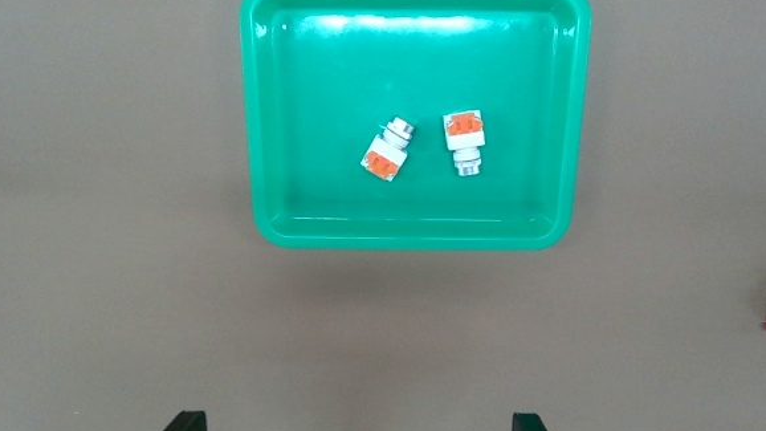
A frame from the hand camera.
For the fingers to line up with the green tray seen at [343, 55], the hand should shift 0.041 m left.
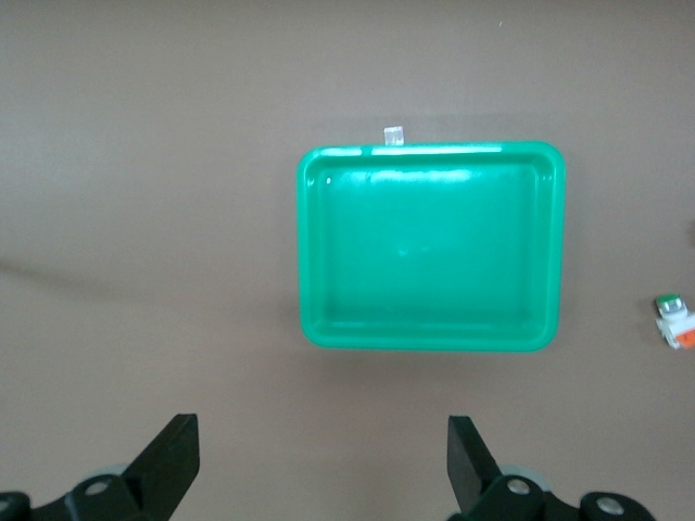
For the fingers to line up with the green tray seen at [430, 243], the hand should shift 0.116 m right.
